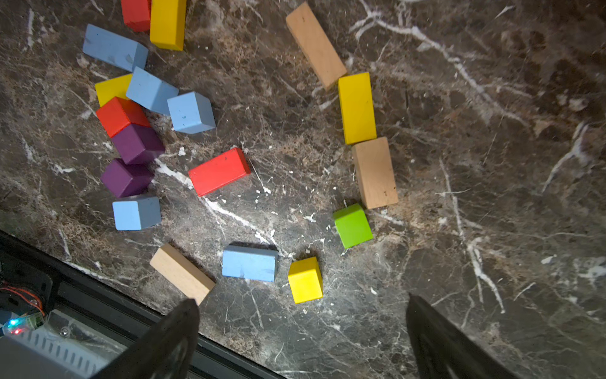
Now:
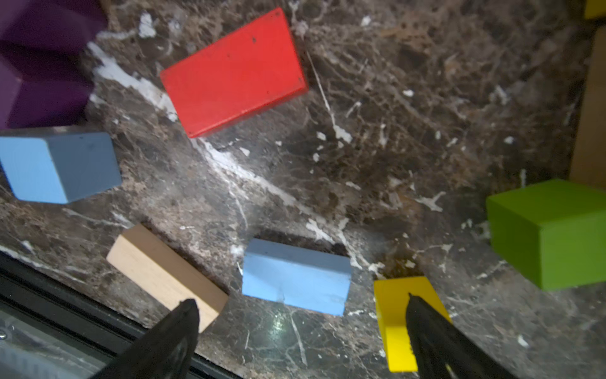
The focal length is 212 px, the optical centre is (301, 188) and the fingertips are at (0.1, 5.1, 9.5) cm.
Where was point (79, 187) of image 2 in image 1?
[145, 222]
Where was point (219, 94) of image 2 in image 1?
[212, 178]
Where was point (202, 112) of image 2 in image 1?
[205, 184]
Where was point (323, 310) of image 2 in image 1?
[265, 281]
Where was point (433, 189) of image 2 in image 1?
[310, 212]
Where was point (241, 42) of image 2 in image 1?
[221, 159]
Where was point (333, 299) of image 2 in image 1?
[268, 271]
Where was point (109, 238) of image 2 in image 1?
[149, 254]
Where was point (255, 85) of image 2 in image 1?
[227, 174]
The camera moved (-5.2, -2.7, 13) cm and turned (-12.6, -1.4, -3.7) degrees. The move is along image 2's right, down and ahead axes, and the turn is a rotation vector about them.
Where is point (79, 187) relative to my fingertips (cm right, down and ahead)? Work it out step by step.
Match in image 1: (145, 222)
Lens distortion: small
Corrected for the turn = (145, 222) rotated by (12.6, 1.4, 3.7) degrees = (153, 165)
Disparity in x = 153 - 79 = 74 px
Pixels from centre = 153 - 301 = -148 px
Depth = (focal length × move right - pixels from centre × move ahead) / disparity = (212 × (-5.2) - (-148) × 13) / 74 = (-1102.4 - (-1924)) / 74 = 821.6 / 74 = 11.1 cm
Right of the camera = (x - centre x) × depth / focal length = (79 - 301) × 11.1 / 212 = -11.6 cm
Down from the camera = (y - centre y) × depth / focal length = (187 - 188) × 11.1 / 212 = -0.1 cm
Offset = (right, down, depth) - fingertips = (-11.6, -0.1, 11.1) - (0.1, 5.1, 9.5) = (-11.7, -5.2, 1.6) cm
Between the fingers? no
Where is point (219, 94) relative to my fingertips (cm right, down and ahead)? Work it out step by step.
Match in image 1: (212, 178)
Lens distortion: small, but non-square pixels can throw off triangulation
Depth by eye ≈ 9.4 cm
Right of the camera ≈ -3.6 cm
Down from the camera ≈ -3.8 cm
Offset = (right, down, depth) - fingertips = (-3.6, -3.8, 9.4) - (0.1, 5.1, 9.5) = (-3.7, -8.9, -0.1) cm
Between the fingers? no
